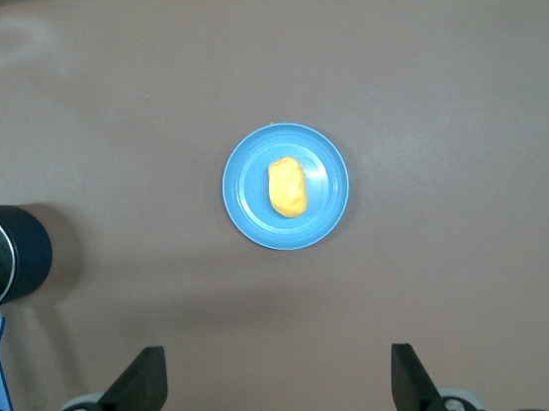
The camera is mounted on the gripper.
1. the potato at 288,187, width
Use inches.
2.1
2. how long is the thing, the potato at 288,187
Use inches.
3.6
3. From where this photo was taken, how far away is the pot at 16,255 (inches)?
21.9
